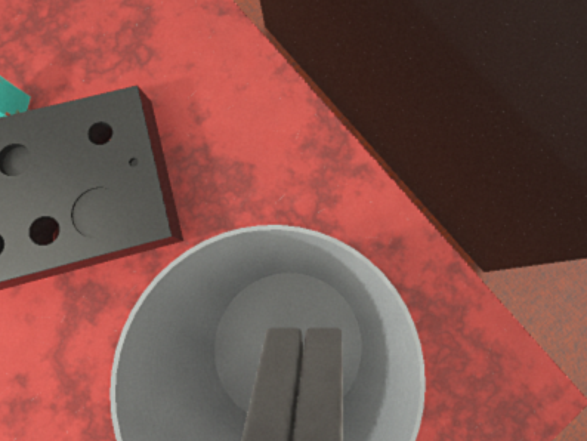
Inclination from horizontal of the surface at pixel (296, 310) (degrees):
0
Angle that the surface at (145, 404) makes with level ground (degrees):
87
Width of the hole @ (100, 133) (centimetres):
3
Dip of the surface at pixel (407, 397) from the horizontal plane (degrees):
88
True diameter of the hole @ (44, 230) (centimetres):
3
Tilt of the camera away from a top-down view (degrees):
10
